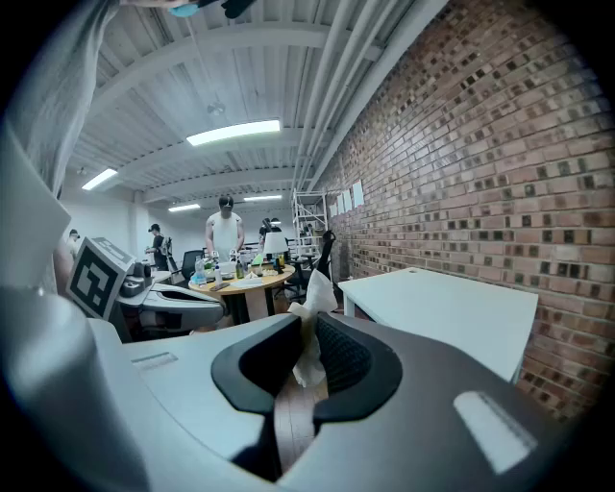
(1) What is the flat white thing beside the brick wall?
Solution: A white table
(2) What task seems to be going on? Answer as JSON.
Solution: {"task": "gripping a crumpled white tissue"}
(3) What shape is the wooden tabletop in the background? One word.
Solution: Round
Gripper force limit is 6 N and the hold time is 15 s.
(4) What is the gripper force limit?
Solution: The gripper force limit is 6 N.
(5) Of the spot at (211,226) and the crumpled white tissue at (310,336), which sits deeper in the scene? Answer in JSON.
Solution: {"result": "spot at (211,226)"}
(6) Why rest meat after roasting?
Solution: To keep its juices in
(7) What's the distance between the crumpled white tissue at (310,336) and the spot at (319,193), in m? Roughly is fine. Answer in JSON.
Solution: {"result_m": 3.0}
